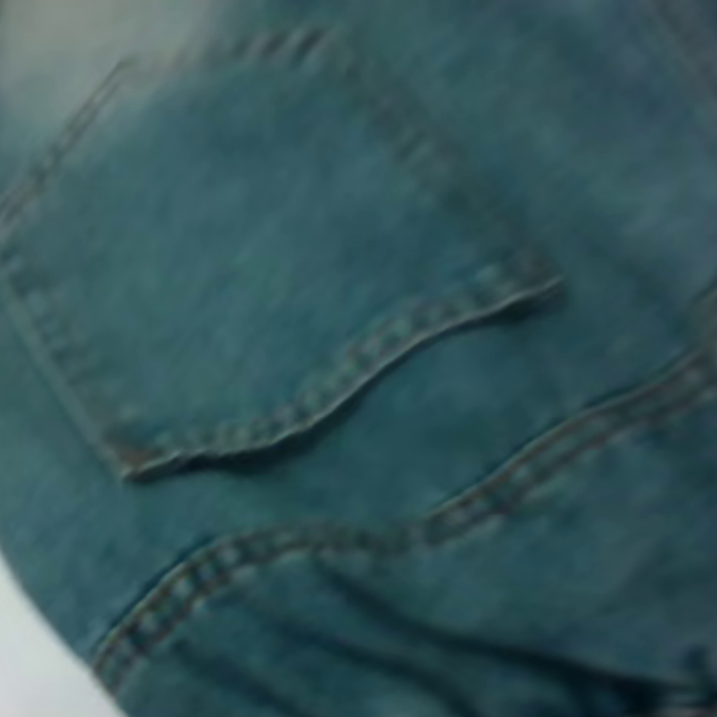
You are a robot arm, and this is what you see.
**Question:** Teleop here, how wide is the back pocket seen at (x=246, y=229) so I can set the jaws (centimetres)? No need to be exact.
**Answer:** Approximately 12 cm

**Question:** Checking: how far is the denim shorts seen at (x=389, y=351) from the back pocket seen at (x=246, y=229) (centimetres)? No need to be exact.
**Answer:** Approximately 6 cm

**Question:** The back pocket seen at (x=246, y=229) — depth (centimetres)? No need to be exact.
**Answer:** Approximately 32 cm

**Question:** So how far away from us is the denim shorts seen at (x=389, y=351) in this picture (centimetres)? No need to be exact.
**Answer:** Approximately 28 cm

